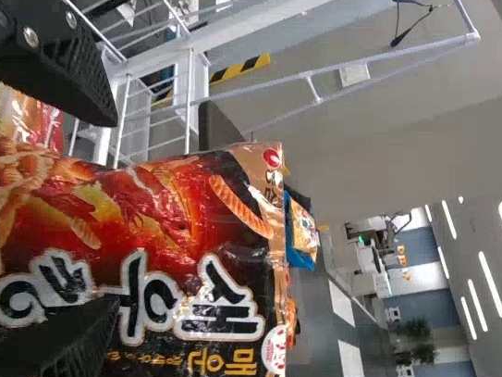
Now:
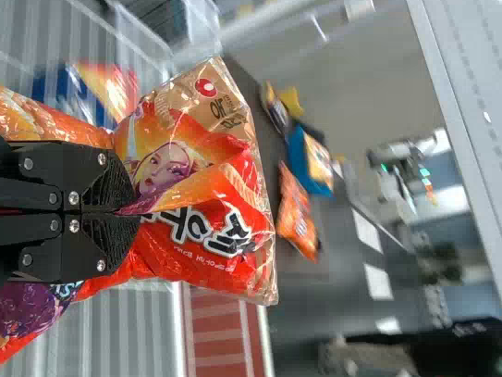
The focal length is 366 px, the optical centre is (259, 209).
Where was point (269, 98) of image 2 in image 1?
hidden
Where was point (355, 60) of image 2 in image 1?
[348, 126]
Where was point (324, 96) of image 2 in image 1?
[312, 160]
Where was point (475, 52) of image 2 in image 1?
out of view
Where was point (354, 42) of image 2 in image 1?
[348, 107]
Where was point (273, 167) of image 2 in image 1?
hidden
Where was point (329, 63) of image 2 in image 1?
[320, 126]
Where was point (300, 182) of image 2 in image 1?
hidden
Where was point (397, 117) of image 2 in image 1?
[386, 189]
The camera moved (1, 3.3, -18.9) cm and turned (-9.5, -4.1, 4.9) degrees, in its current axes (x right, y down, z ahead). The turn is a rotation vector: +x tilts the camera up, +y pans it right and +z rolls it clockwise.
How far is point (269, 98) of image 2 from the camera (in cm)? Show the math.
In image 1: hidden, so can't triangulate
Depth: about 138.2 cm
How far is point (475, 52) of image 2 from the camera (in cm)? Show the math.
In image 1: out of view, so can't triangulate
Depth: about 34.3 cm
